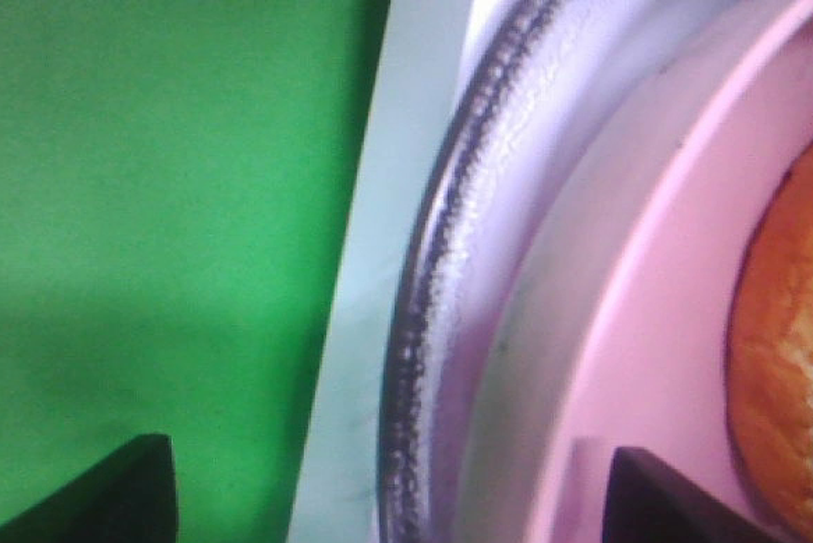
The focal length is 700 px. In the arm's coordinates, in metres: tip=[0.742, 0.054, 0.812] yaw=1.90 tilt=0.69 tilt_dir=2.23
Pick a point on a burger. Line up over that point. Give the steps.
Burger: pixel (788, 376)
Spot straight below the gripper: (400, 491)
Gap right in the image ≈ 0.073 m
Gap up in the image ≈ 0.015 m
Image right, in the arm's axes = (cos(yaw), sin(yaw)) = (cos(1.90), sin(1.90)) = (-0.323, 0.946)
Image up, in the arm's axes = (-sin(yaw), cos(yaw)) = (-0.946, -0.323)
Move = gap right * image right + gap up * image up = 0.073 * (-0.323, 0.946) + 0.015 * (-0.946, -0.323) = (-0.038, 0.064) m
Goal = tip + move = (0.742, 0.054) + (-0.038, 0.064) = (0.704, 0.118) m
Length of the move = sqrt((-0.038)^2 + 0.064^2) = 0.074 m
Already lined up (within 0.02 m)? 0.074 >= 0.02, so no
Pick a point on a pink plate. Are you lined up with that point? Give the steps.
Pink plate: pixel (621, 420)
Spot straight below the gripper: (400, 491)
Gap right in the image ≈ 0.048 m
Gap up in the image ≈ 0.006 m
Image right, in the arm's axes = (cos(yaw), sin(yaw)) = (cos(1.90), sin(1.90)) = (-0.323, 0.946)
Image up, in the arm's axes = (-sin(yaw), cos(yaw)) = (-0.946, -0.323)
Move = gap right * image right + gap up * image up = 0.048 * (-0.323, 0.946) + 0.006 * (-0.946, -0.323) = (-0.021, 0.043) m
Goal = tip + move = (0.742, 0.054) + (-0.021, 0.043) = (0.721, 0.097) m
Length of the move = sqrt((-0.021)^2 + 0.043^2) = 0.048 m
Lined up (within 0.02 m)? 0.048 >= 0.02, so no
